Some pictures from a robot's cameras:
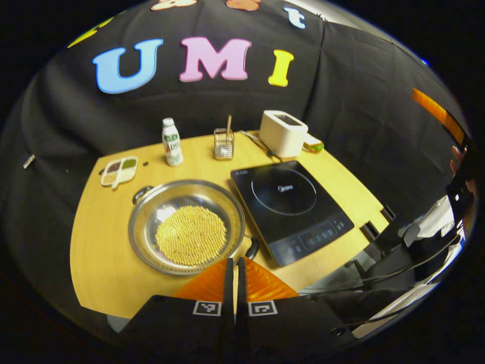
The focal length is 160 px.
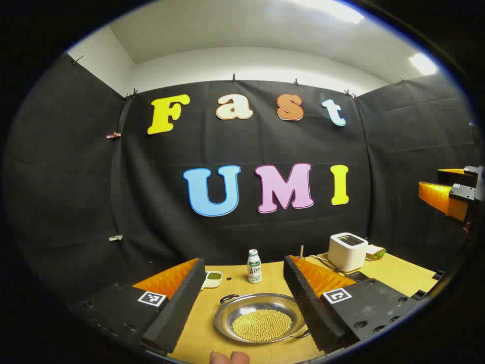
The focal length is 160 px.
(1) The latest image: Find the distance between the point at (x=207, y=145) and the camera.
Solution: ~92.7 centimeters.
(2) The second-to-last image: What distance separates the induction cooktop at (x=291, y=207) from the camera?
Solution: ~40.5 centimeters.
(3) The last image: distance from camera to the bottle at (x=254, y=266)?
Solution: ~60.9 centimeters.
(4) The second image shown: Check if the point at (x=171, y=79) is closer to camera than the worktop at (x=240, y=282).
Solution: No.
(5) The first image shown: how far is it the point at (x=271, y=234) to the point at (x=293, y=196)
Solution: ~14.7 centimeters.
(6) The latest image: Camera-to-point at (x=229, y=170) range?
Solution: ~92.6 centimeters.
